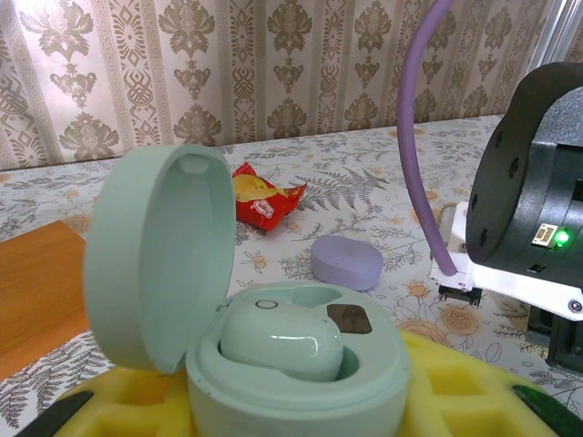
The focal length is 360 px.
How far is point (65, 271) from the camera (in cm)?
26.2
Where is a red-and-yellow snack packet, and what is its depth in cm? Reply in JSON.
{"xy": [262, 195], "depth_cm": 35.3}
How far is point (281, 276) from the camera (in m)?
0.297
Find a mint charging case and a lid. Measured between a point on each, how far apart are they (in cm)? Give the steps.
Mint charging case: at (301, 382), depth: about 5.0 cm
Lid: at (155, 259), depth: about 6.2 cm
Difference across the image: about 3.0 cm
Depth difference = 6.2 - 5.0 = 1.2 cm
Distance = sqrt(difference across the image^2 + depth difference^2) = sqrt(3.0^2 + 1.2^2) = 3.2 cm
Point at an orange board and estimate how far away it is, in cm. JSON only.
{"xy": [32, 287], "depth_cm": 24.8}
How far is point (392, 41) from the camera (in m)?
0.576
